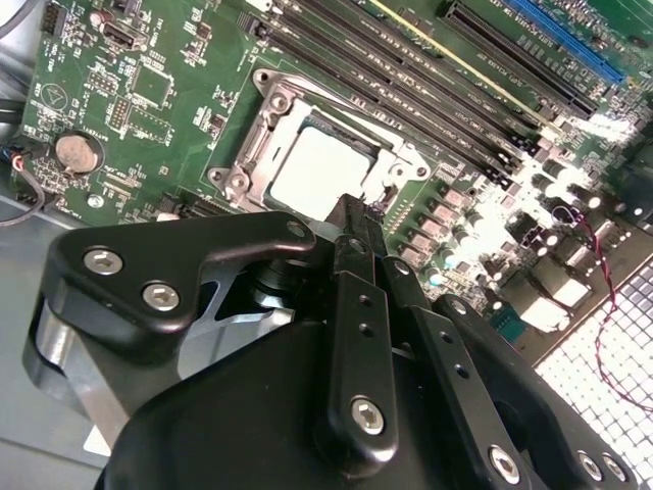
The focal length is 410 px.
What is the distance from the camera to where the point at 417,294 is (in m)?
0.115

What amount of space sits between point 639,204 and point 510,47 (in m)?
0.112

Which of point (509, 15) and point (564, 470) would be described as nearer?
point (564, 470)

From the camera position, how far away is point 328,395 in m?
0.065

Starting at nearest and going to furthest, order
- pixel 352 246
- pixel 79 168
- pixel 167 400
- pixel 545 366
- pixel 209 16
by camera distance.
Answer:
pixel 167 400 < pixel 352 246 < pixel 209 16 < pixel 79 168 < pixel 545 366

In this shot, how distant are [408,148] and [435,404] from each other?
155 mm

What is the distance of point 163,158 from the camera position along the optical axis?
0.210m

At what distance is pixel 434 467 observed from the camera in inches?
2.66

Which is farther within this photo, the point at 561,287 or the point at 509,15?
the point at 561,287

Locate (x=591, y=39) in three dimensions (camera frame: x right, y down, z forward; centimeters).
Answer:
(11.2, -8.5, 16.8)

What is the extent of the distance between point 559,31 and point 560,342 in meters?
0.162

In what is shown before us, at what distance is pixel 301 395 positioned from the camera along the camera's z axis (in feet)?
0.234

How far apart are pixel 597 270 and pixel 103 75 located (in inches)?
10.99

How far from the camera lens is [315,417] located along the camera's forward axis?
0.066m

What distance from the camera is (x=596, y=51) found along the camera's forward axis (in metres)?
0.177

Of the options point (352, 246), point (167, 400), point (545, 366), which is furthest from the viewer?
point (545, 366)

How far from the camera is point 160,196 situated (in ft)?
0.723

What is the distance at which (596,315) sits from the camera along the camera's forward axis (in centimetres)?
21.8

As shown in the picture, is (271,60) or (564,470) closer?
(564,470)

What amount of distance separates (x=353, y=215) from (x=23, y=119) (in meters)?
0.177

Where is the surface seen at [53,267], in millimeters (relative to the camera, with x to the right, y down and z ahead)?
(-46, 4, 68)

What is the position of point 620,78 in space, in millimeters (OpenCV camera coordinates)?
(140, -78, 188)
